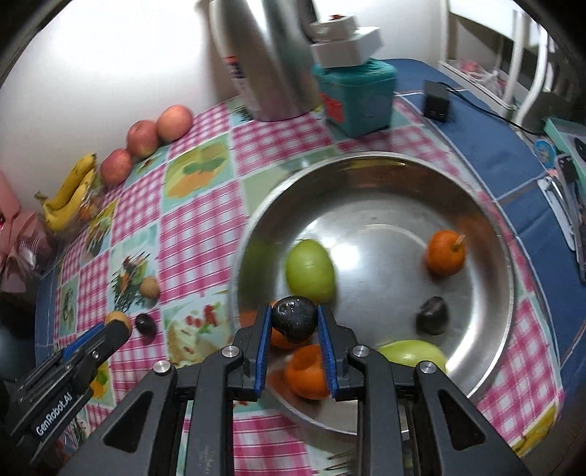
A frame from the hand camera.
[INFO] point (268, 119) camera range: 284 mm
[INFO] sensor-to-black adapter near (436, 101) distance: 196 mm
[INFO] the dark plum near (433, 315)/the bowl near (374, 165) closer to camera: the dark plum
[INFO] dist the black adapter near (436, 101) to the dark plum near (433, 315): 264 mm
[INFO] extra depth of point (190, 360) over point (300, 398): 48 mm
